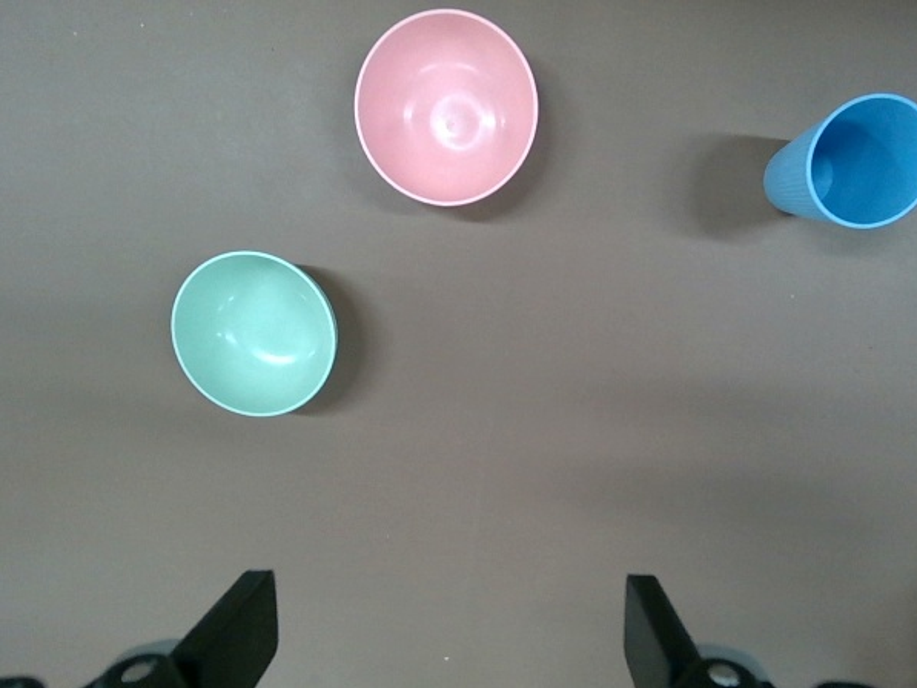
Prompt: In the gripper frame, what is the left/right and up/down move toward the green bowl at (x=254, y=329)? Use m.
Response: Left by 0.199 m and up by 0.054 m.

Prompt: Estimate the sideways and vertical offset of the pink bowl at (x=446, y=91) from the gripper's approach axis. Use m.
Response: Left by 0.025 m and up by 0.244 m.

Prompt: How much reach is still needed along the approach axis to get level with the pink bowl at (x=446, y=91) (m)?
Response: 0.335 m.

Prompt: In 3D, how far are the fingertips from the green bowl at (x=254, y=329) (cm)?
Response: 42.6 cm.

